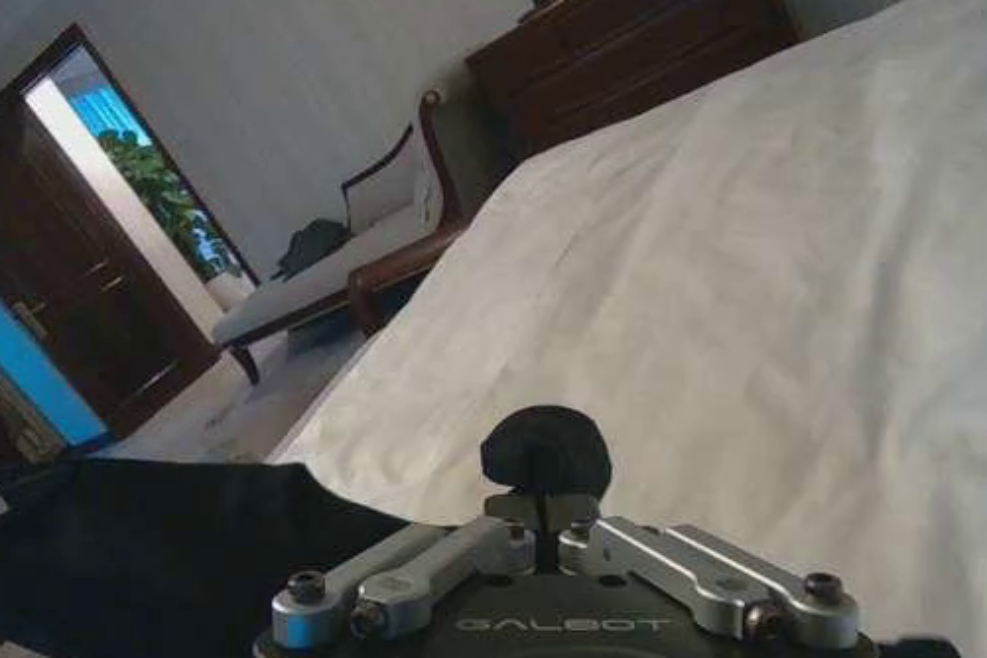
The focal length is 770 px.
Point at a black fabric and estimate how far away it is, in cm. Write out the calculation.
Position in the image: (322, 237)
Endpoints: (277, 264), (343, 224)
Span in the image = √((343 − 277)² + (264 − 224)²) = 77 px
Physical span ≈ 44.2 cm
Distance from the camera = focal length × physical span ÷ span in the image = 770 × 44.2 ÷ 77 = 442.0 cm
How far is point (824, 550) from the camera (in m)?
0.41
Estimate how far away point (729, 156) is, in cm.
98.2
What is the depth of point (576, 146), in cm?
155.6
